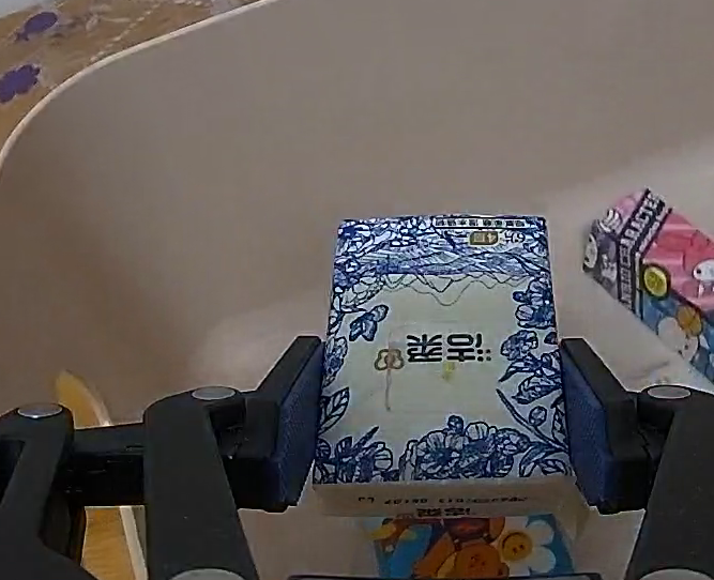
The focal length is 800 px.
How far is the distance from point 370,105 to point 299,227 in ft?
0.151

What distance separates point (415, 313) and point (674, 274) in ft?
0.395

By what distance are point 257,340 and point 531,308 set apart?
136 mm

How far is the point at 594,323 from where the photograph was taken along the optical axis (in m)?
0.255

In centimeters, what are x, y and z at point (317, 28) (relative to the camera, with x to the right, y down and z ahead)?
(-1.1, -6.7, 19.9)

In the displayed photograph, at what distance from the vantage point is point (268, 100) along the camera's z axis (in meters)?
0.209

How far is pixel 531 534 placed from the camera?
19.4 cm

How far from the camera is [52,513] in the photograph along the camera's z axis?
8.1 cm

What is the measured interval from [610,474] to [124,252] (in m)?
0.154

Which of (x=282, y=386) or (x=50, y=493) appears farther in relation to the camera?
(x=282, y=386)

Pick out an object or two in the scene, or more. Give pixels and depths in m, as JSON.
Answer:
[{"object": "small colourful card", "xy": [472, 543], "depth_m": 0.195}, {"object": "beige tub", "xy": [253, 66], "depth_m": 0.200}, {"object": "blue-and-white floral box", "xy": [440, 355], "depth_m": 0.143}]

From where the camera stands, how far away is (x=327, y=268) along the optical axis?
0.261 meters

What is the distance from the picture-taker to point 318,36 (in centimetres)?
20.1

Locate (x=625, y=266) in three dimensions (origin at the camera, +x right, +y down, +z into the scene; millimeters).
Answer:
(86, -6, 247)

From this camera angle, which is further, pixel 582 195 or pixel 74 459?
pixel 582 195

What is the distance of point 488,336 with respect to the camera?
0.144m

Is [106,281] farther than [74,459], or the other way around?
[106,281]

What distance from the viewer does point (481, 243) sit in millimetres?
156
